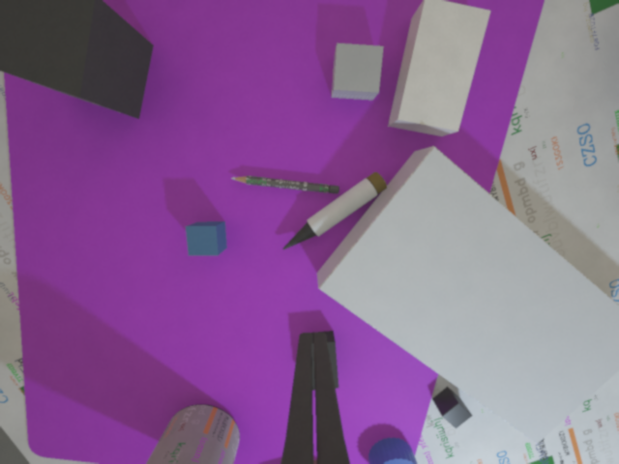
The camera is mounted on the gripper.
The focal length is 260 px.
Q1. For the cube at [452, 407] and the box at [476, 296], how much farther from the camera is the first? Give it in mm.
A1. roughly 41mm

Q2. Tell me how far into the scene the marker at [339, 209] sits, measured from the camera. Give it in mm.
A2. roughly 213mm

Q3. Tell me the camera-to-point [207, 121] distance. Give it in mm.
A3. roughly 215mm

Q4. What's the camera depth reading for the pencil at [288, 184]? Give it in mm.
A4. roughly 219mm

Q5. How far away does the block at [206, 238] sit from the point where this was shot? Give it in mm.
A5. roughly 209mm

